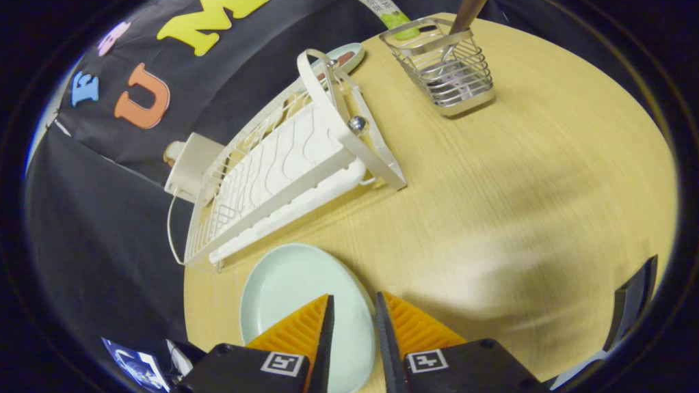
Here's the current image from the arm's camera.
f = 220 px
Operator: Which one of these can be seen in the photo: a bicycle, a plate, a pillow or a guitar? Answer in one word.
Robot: Plate
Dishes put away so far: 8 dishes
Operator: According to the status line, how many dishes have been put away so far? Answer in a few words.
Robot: 8 dishes
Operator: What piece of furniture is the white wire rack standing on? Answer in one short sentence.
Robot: The white wire rack is standing on a light wooden table.
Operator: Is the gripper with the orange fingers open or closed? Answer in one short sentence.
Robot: The gripper is open, with a gap between its fingers.
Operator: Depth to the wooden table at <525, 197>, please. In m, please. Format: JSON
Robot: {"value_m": 0.116}
